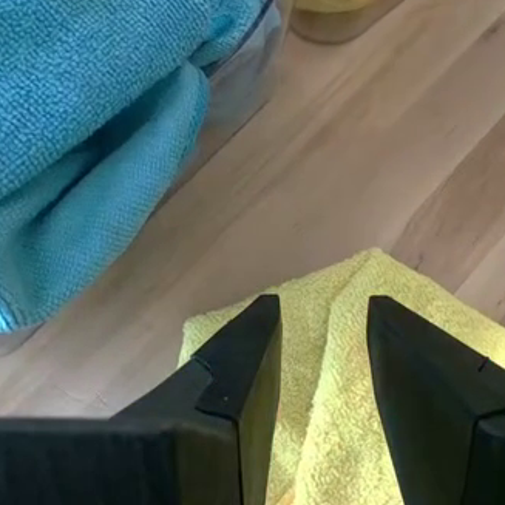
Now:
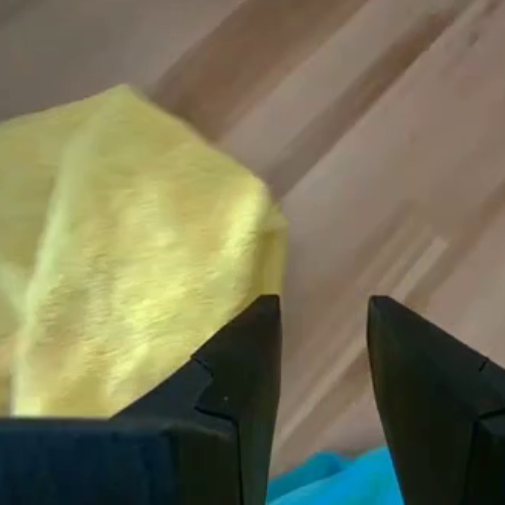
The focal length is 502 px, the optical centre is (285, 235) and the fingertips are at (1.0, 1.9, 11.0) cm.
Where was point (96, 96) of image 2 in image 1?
[349, 260]
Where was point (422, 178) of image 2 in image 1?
out of view
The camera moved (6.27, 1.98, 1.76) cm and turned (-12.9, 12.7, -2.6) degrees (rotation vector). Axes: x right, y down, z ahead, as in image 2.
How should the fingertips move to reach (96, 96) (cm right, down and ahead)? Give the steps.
Match in image 1: (349, 260)
Lens distortion: small
With the camera's turn undone = (349, 260) rotated by (12.9, -12.7, 2.6) degrees = (238, 146)
Parallax in x = 238 - 96 = 142 px
Pixels from centre = 238 - 285 = -47 px
Depth = (focal length * move right - pixels from centre * move ahead) / parallax = (502 * 6.27 - (-47) * 1.76) / 142 = (3147.54 - (-82.72)) / 142 = 3230.26 / 142 = 22.7 cm
Right of the camera = (x - centre x) * depth / focal length = (96 - 285) * 22.7 / 502 = -8.5 cm
Down from the camera = (y - centre y) * depth / focal length = (96 - 235) * 22.7 / 502 = -6.3 cm
From the fingertips = (right, down, depth) - fingertips = (-8.5, -6.3, 22.7) - (1.0, 1.9, 11.0) = (-9.5, -8.2, 11.7) cm
Between the fingers? no
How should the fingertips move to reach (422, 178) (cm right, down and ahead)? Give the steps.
Match in image 1: out of view, so can't triangulate
Depth ~ 28.5 cm
Right of the camera = (x - centre x) * depth / focal length = (422 - 285) * 28.5 / 502 = 7.8 cm
Down from the camera = (y - centre y) * depth / focal length = (178 - 235) * 28.5 / 502 = -3.2 cm
From the fingertips = (right, down, depth) - fingertips = (7.8, -3.2, 28.5) - (1.0, 1.9, 11.0) = (6.8, -5.1, 17.5) cm
Between the fingers? no
